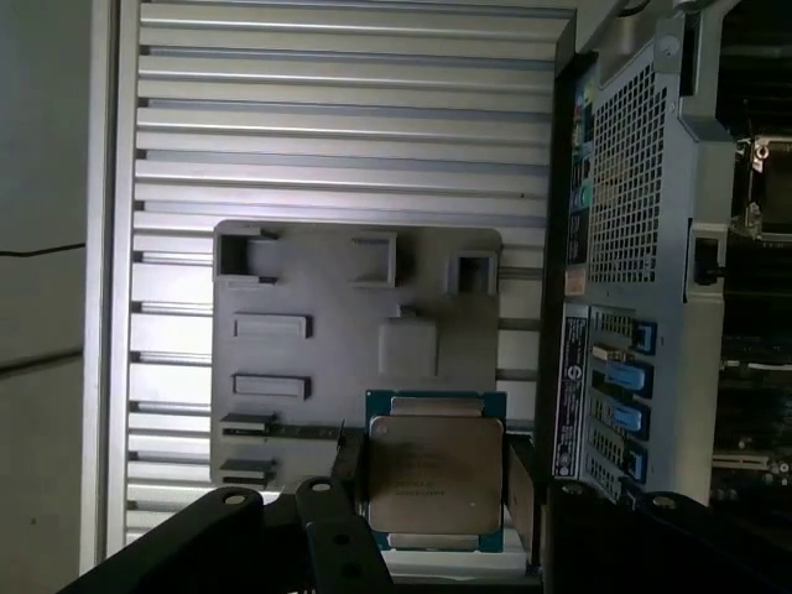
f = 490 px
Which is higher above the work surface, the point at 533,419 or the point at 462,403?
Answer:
Of the point at 533,419 and the point at 462,403, the point at 462,403 is higher.
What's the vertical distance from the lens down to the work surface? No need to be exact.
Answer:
The lens's height over the work surface is 38 cm.
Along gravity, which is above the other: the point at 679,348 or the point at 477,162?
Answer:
The one that's higher is the point at 679,348.
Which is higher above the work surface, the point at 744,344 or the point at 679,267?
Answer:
Of the point at 744,344 and the point at 679,267, the point at 679,267 is higher.
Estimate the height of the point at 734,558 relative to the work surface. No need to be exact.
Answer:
The point at 734,558 is 29 cm above the work surface.
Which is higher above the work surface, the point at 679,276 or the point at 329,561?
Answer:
Of the point at 679,276 and the point at 329,561, the point at 329,561 is higher.
